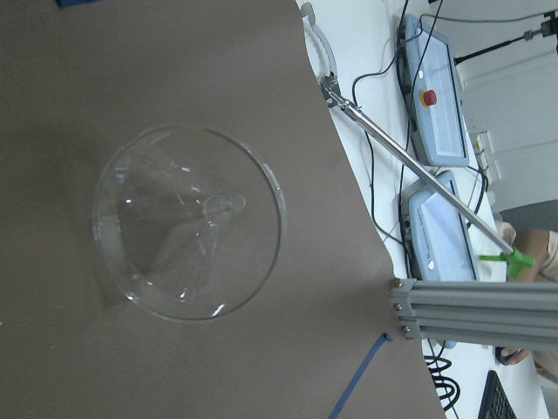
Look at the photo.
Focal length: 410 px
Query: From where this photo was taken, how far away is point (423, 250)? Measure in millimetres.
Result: 705 mm
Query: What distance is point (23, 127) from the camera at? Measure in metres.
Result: 0.223 m
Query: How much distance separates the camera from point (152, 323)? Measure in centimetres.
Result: 26.4 cm
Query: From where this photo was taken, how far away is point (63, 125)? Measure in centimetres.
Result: 23.9 cm
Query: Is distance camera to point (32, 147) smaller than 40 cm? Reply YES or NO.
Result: YES
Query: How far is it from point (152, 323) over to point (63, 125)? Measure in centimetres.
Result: 13.4 cm
